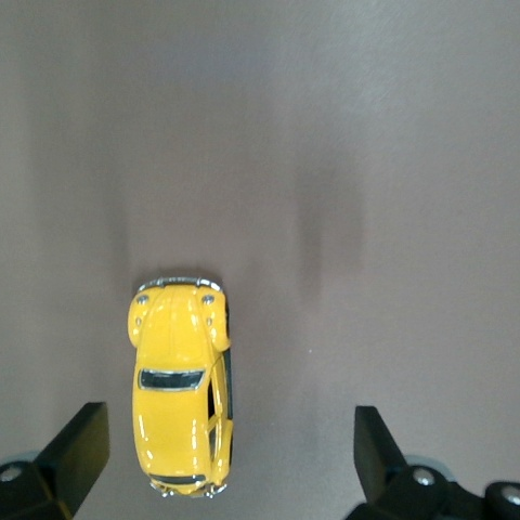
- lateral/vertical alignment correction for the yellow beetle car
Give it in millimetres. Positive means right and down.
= [-25, -35]
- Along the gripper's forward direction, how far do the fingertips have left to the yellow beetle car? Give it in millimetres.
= 20
